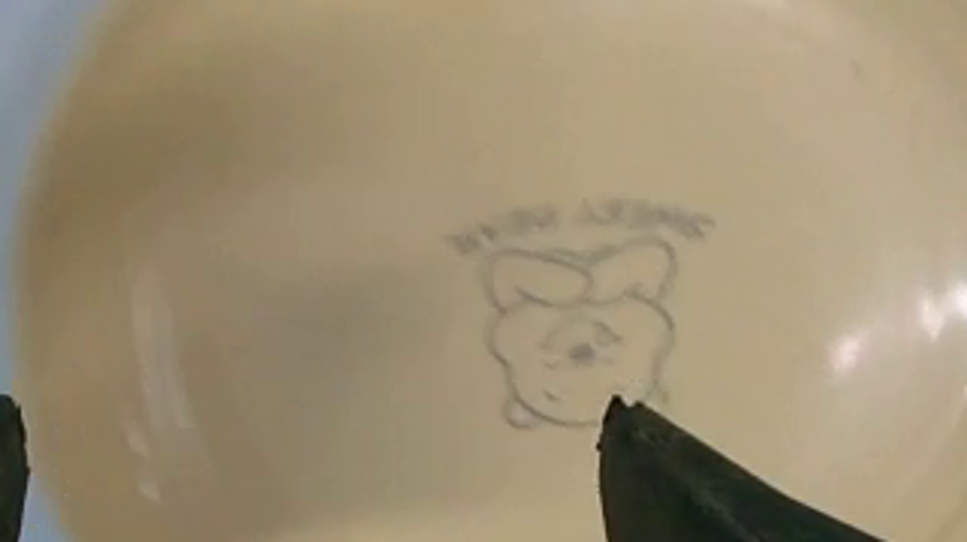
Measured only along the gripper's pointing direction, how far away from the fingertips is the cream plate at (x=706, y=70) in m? 0.071 m
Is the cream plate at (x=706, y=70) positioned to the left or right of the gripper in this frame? right
